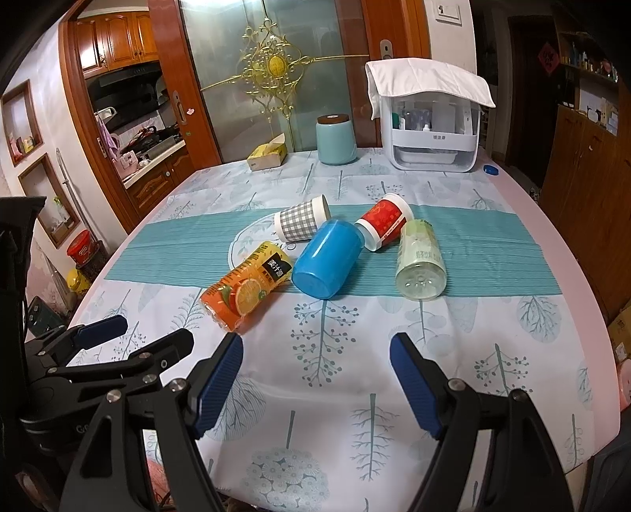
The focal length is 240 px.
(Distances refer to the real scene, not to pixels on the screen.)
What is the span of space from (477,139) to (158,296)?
2.640 ft

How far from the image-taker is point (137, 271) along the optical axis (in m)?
0.44

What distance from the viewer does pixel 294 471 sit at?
0.16 metres

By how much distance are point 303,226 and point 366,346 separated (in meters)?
0.20

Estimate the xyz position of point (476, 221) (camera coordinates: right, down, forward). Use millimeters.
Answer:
(315, -74, 395)

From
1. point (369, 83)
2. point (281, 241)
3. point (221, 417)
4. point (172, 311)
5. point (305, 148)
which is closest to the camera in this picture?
point (221, 417)

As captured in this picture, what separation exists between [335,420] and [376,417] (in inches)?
1.65

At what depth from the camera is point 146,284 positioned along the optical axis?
402 millimetres

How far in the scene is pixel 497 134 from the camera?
7.026ft

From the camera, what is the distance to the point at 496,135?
2.16 m

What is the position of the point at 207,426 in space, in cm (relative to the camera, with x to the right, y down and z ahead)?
(-3.9, 6.0, 6.4)

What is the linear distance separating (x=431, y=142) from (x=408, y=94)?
13.8 cm

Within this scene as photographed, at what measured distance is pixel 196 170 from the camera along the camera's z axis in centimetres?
92.0

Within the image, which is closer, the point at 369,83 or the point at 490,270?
the point at 490,270

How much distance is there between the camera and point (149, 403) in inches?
2.47

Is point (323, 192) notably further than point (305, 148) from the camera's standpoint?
No

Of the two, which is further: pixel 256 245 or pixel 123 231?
pixel 123 231

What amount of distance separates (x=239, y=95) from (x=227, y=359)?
89.8 centimetres

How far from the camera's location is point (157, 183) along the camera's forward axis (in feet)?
4.63

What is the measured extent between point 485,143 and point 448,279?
3.16m

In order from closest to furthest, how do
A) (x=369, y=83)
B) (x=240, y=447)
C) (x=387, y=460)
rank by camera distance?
(x=387, y=460) < (x=240, y=447) < (x=369, y=83)

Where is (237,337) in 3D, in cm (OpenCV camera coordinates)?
(-3.9, 4.0, 10.9)

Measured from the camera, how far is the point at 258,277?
29.9cm
